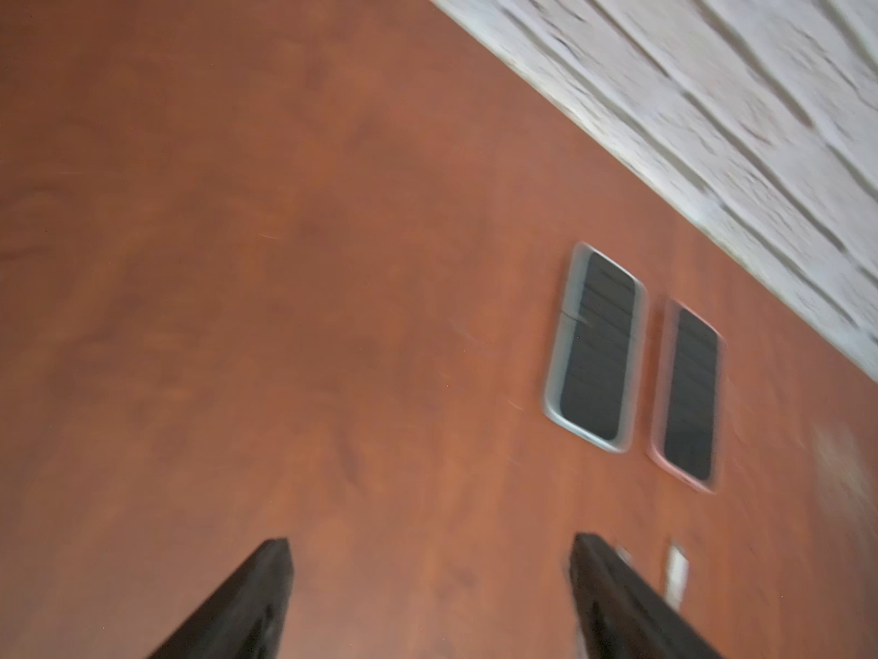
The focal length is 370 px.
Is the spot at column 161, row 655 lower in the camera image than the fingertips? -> yes
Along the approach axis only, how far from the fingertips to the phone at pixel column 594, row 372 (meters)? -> 0.176
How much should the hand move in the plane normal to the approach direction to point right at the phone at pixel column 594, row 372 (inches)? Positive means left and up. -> -4.7, -2.4
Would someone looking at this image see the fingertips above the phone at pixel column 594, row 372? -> no
